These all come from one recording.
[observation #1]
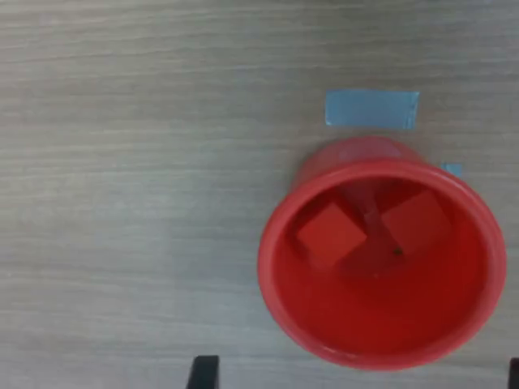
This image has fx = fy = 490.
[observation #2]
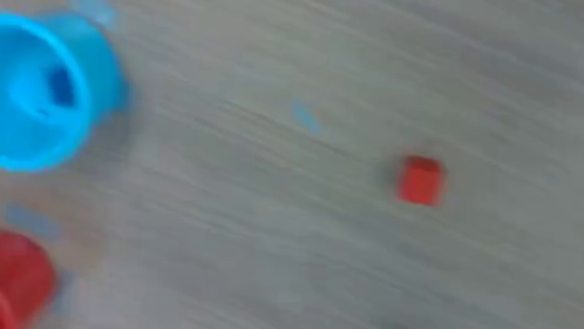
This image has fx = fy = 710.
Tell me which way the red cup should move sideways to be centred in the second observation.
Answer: right
